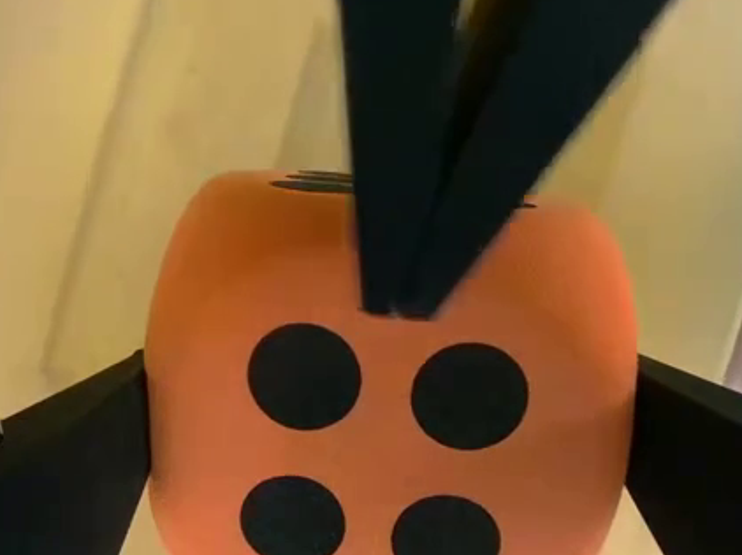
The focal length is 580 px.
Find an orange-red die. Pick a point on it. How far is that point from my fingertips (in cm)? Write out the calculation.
Where the fingertips would meet: pixel (389, 384), depth ≈ 10.9 cm
Orange-red die: pixel (389, 452), depth ≈ 9.2 cm
Forward = object depth - fingertip depth = 9.2 - 10.9 = -1.7 cm
Right of the fingertips ≈ -0.2 cm
Down from the fingertips ≈ 0.8 cm
Total distance = √(forward² + right² + down²) = √((-1.7)² + (-0.2)² + 0.8²) = 1.9 cm
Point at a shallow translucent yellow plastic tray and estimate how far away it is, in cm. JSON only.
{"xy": [148, 78], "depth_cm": 18.9}
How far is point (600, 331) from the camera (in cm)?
8.8
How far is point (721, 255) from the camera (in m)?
0.199
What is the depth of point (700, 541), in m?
0.080
